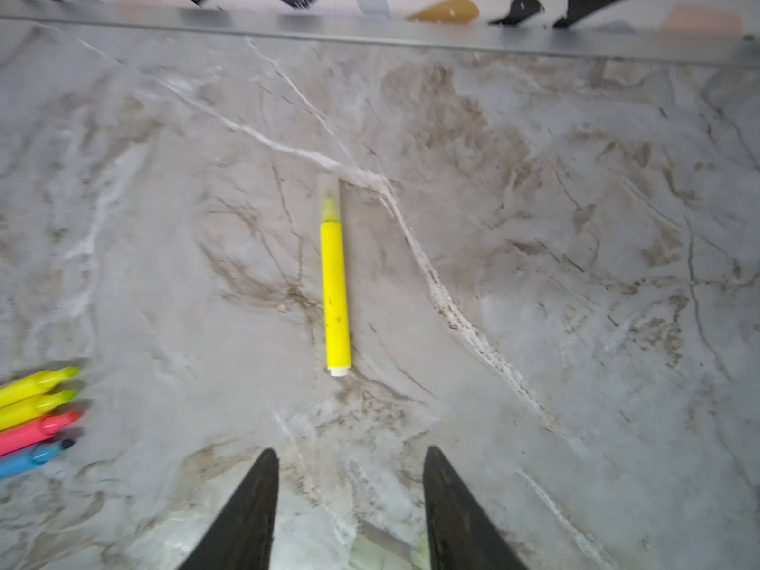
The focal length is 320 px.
Projected onto the approach axis, the distance from the fingertips to the pink pen @ 33,432 comes to 4 inches.
The side offset from the fingertips to the pink pen @ 33,432 works out to 9 inches left.
